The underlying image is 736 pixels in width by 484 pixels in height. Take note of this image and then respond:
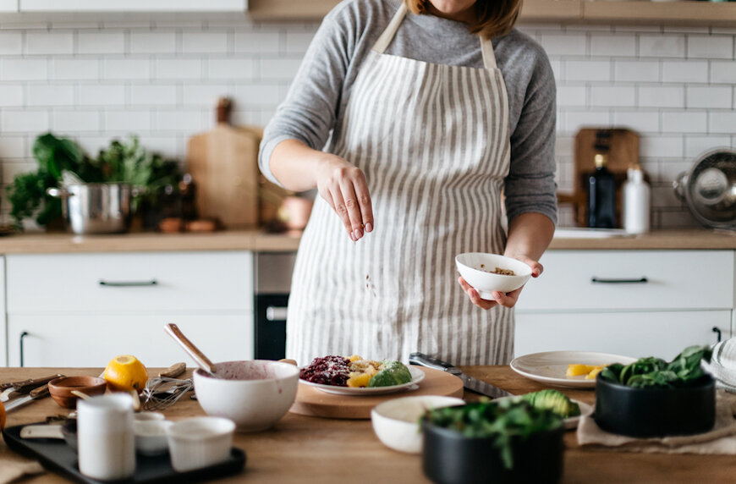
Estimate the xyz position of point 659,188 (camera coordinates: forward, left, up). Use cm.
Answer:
(319, -126, 23)

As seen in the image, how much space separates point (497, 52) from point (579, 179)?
62.1 inches

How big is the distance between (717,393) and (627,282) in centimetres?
152

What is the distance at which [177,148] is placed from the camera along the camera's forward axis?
3104 mm

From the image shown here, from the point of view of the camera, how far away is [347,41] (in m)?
1.62

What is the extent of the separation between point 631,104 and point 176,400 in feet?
8.63

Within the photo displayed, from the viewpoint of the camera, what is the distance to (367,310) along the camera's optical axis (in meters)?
1.60

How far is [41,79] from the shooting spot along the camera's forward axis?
3.07 m

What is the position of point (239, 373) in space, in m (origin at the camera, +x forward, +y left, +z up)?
(1.05, 0.18, -0.19)

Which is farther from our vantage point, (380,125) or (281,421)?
(380,125)

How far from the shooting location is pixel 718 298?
261 centimetres

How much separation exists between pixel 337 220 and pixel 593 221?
1.68 metres

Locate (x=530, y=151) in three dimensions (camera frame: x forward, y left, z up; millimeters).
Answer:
(1732, -381, 214)

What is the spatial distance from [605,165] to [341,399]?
2.33 m

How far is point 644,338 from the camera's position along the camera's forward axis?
2.59m

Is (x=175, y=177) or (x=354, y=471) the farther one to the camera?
(x=175, y=177)

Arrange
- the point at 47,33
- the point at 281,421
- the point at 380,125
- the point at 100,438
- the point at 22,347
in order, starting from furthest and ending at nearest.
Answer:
the point at 47,33 > the point at 22,347 > the point at 380,125 > the point at 281,421 > the point at 100,438

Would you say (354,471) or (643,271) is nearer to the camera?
(354,471)

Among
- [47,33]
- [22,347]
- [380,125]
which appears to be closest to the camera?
[380,125]

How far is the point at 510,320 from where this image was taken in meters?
1.72

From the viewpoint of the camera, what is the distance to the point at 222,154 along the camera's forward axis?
3.05m

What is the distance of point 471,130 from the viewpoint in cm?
164

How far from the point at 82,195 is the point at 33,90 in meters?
0.68
